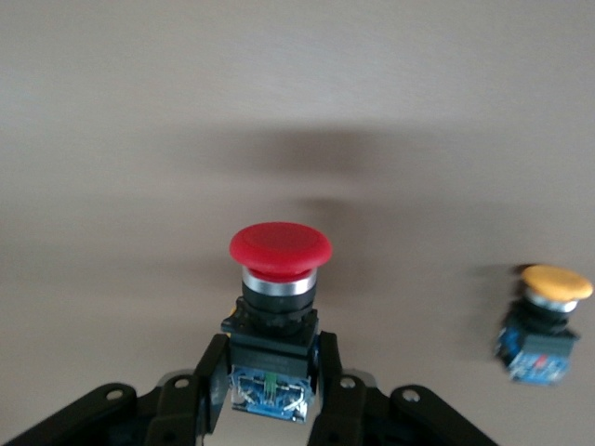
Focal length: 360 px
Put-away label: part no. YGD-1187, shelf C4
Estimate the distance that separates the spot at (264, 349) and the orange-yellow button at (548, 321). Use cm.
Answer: 20.8
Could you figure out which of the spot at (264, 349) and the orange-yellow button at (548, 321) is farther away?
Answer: orange-yellow button at (548, 321)
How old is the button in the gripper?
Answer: I can't tell its age from a photo.
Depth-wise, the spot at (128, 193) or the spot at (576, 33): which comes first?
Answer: spot at (576, 33)
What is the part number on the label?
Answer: YGD-1187
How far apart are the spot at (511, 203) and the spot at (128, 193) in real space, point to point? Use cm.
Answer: 27.3
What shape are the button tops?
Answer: Round, like mushroom caps
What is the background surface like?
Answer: It is a plain, smooth, light grey-beige surface with soft shadows on it.
